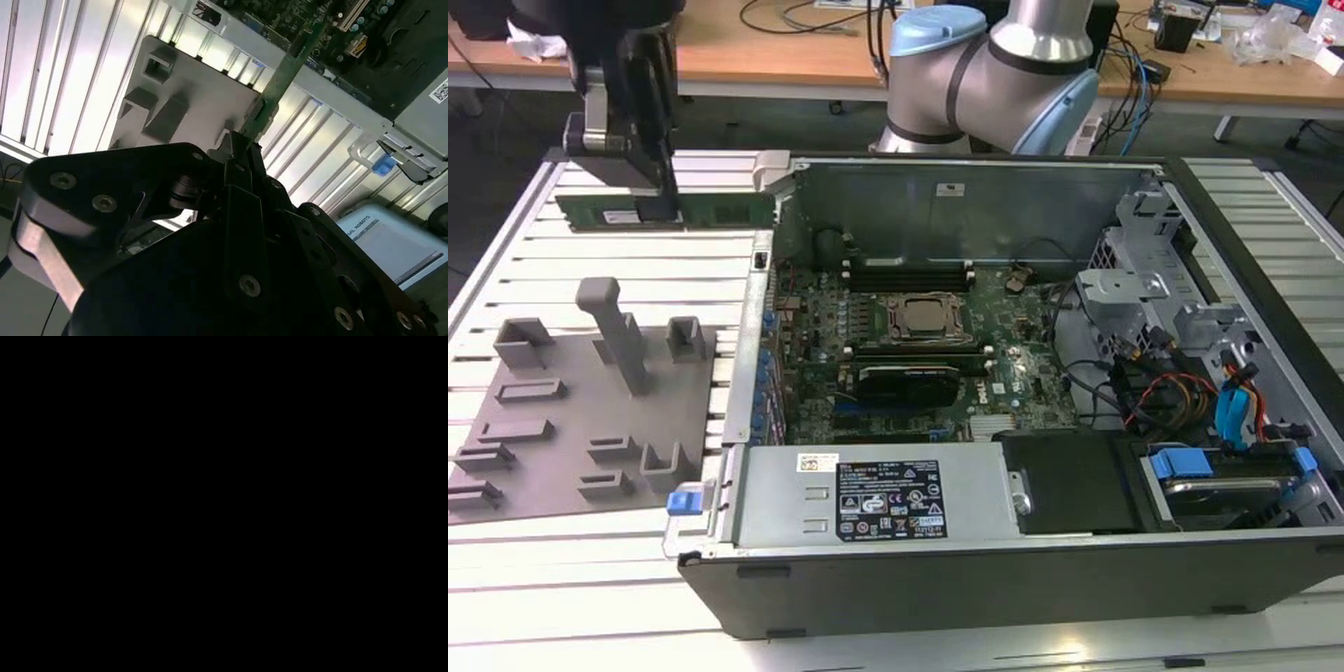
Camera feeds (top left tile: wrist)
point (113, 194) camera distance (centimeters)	7.5
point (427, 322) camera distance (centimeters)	8.3
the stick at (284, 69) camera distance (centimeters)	15.9
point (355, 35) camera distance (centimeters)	32.6
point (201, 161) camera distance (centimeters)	11.2
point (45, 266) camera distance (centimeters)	6.9
